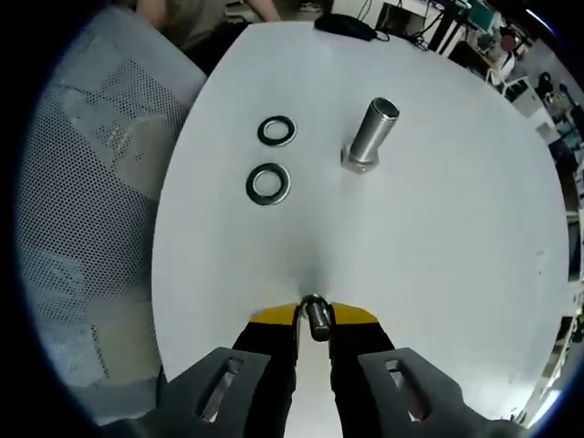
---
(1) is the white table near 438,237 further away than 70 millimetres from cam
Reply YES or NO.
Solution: YES
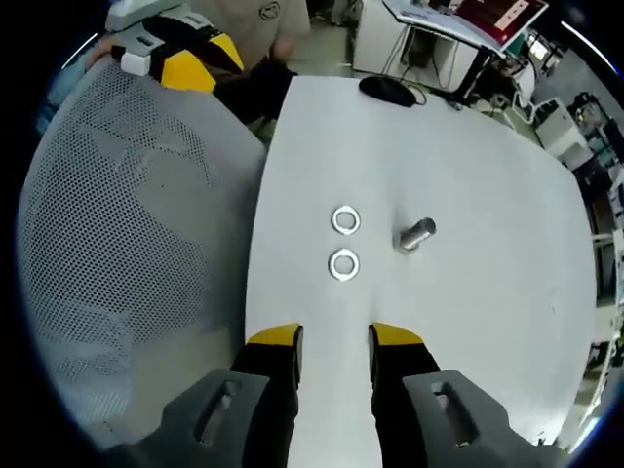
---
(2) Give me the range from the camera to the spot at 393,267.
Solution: The camera is separated from the spot at 393,267 by 235 millimetres.
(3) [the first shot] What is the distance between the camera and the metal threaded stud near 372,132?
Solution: The metal threaded stud near 372,132 sits 112 millimetres from the camera.
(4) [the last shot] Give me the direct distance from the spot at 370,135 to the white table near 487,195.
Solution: Taking depth into account, the spot at 370,135 and the white table near 487,195 are 227 millimetres apart.
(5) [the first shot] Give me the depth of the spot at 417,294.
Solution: Judging by eye, the spot at 417,294 is 138 millimetres from the camera.
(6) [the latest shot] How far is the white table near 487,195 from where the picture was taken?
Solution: In camera coordinates, the white table near 487,195 has a depth of 274 millimetres.
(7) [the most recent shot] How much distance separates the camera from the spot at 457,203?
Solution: Judging by eye, the spot at 457,203 is 265 millimetres from the camera.
